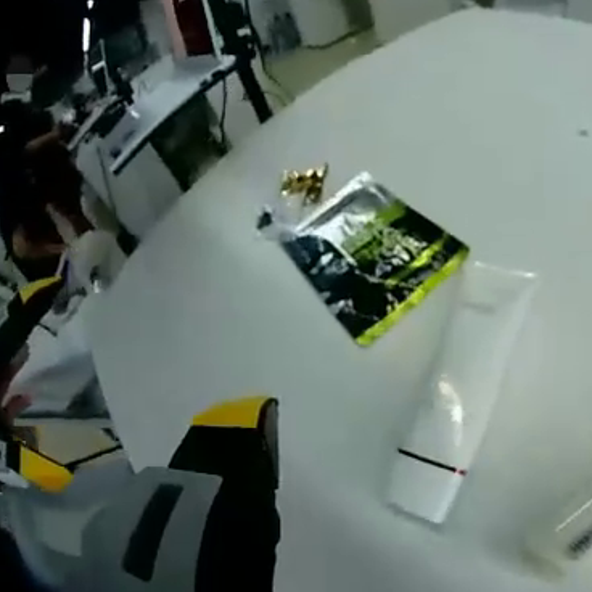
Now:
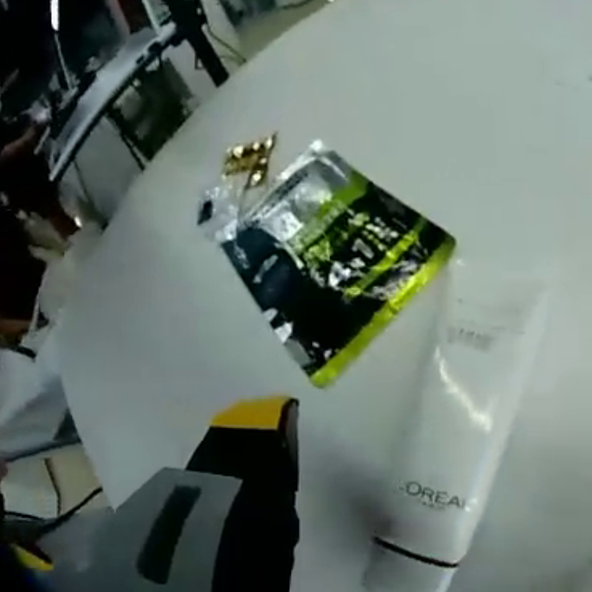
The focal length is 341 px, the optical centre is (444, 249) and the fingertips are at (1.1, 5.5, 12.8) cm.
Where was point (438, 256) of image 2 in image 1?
[456, 259]
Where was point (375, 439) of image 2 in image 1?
[402, 385]
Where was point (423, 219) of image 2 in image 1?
[446, 234]
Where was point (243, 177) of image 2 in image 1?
[300, 196]
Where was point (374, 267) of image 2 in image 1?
[409, 265]
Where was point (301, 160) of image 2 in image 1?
[351, 186]
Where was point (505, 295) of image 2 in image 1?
[507, 283]
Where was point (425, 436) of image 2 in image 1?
[442, 378]
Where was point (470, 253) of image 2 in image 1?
[479, 258]
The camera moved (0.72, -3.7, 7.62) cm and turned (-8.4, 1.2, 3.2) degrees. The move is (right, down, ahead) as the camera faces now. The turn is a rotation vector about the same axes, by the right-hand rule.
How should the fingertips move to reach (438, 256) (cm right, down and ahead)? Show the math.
In image 1: (456, 259)
Lens distortion: small
Without the rotation = (456, 259) rotated by (8.4, -1.2, -3.2) degrees = (448, 208)
Shift in y = 208 - 256 = -48 px
Pixels from centre = 208 - 249 = -41 px
Depth = (focal length · move down - pixels from centre · move ahead) / shift = (341 · (-3.7) - (-41) · 7.62) / (-48) = (-1261.7 - (-312.42)) / (-48) = -949.28 / (-48) = 19.8 cm
Right of the camera = (x - centre x) · depth / focal length = (438 - 444) · 19.8 / 341 = -0.3 cm
Down from the camera = (y - centre y) · depth / focal length = (256 - 249) · 19.8 / 341 = 0.4 cm
Offset = (right, down, depth) - fingertips = (-0.3, 0.4, 19.8) - (1.1, 5.5, 12.8) = (-1.4, -5.1, 7.0) cm
Would the fingertips close on that exact spot? no
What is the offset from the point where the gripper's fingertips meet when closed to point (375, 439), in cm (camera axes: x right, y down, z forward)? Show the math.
In image 1: (402, 385)
Lens distortion: too large to triangulate
Depth ≈ 15.8 cm
Right of the camera ≈ -3.6 cm
Down from the camera ≈ 10.1 cm
Offset = (right, down, depth) - fingertips = (-3.6, 10.1, 15.8) - (1.1, 5.5, 12.8) = (-4.7, 4.6, 3.0) cm
Would the fingertips close on that exact spot? no
